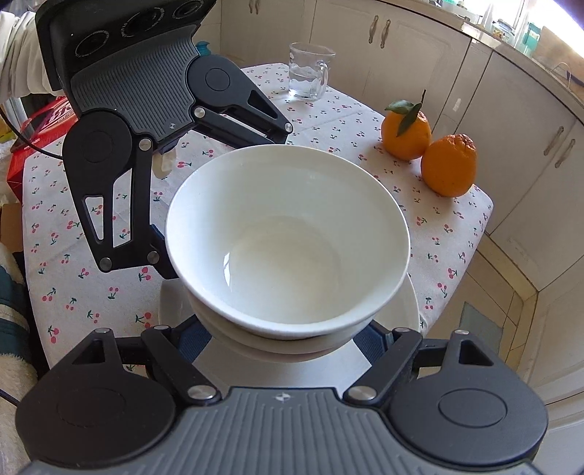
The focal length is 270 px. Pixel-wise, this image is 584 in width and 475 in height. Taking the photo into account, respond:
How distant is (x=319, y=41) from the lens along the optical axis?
1028mm

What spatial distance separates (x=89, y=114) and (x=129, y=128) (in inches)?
1.04

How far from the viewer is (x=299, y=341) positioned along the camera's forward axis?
0.091 meters

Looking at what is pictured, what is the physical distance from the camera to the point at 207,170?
0.404 ft

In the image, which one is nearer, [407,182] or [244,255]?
[244,255]

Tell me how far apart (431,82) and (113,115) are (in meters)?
1.112

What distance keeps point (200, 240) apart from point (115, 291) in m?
0.145

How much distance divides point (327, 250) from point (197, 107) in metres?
0.114

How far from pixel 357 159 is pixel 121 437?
37.2 cm

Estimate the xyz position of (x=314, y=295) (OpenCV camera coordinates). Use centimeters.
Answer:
(1.5, 2.1, 13.1)

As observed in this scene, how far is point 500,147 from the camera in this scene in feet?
2.324

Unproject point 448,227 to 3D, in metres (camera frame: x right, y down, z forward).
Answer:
(0.208, -0.029, 0.297)

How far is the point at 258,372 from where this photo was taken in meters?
0.176

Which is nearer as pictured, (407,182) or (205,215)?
(205,215)

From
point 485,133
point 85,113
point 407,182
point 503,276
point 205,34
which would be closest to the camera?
point 85,113

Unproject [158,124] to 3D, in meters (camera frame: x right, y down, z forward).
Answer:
(-0.069, -0.071, 0.129)

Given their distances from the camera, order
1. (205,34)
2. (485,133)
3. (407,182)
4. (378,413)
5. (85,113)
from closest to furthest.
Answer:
(378,413) → (85,113) → (407,182) → (485,133) → (205,34)

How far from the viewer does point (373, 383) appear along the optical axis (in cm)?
6.0

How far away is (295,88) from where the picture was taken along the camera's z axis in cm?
41.5

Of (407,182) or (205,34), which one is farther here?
(205,34)

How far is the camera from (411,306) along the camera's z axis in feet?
0.654

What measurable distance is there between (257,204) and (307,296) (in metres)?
0.056

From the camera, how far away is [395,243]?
11.2 cm
